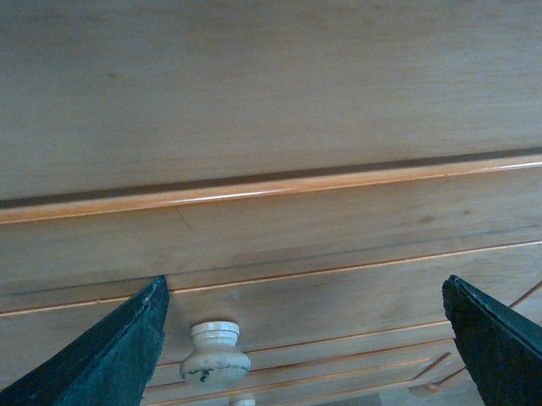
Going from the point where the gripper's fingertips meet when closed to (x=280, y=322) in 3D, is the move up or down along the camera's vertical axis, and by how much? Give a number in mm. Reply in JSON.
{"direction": "down", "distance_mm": 24}

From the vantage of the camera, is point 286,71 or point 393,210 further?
point 393,210

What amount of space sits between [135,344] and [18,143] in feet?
0.167

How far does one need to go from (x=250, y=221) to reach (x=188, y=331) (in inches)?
2.62

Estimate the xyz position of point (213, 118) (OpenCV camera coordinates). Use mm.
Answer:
(-11, -17, 64)

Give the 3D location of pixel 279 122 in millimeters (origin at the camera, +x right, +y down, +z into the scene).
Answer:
(2, -17, 67)

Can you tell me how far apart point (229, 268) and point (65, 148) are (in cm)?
5.3

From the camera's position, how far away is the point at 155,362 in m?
0.091

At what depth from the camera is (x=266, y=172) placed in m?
0.075

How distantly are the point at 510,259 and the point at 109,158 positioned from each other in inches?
5.49

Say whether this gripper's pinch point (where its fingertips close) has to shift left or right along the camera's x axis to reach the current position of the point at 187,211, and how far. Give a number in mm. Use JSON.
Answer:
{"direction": "left", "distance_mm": 27}

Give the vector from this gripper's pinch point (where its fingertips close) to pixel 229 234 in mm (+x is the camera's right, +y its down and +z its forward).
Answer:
(-19, -15, -15)

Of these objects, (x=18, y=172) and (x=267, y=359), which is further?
(x=267, y=359)

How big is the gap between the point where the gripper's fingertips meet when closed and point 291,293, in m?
0.018

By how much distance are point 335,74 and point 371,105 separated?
0.035 ft

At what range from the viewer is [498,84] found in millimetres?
68

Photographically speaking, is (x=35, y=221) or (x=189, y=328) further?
(x=189, y=328)

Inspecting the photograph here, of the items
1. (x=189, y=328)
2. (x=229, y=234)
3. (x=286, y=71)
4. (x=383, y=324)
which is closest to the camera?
(x=286, y=71)

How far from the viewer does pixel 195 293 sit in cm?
10.7

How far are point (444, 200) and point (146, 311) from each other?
0.270ft

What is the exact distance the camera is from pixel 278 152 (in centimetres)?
7.2

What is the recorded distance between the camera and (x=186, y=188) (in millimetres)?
74

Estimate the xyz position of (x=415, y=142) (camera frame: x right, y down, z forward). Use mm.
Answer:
(32, -14, 75)

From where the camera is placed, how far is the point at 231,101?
6.2cm

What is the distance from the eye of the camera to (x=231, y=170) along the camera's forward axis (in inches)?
2.87

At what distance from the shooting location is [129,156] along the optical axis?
0.067 m

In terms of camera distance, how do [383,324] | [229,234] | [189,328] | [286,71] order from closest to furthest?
[286,71] → [229,234] → [189,328] → [383,324]
